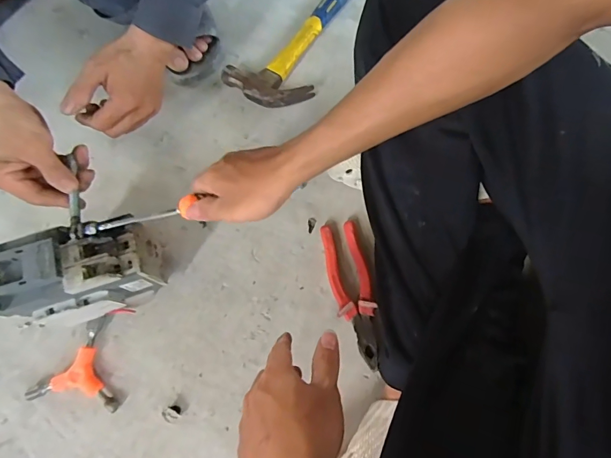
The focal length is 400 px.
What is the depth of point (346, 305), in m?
0.50
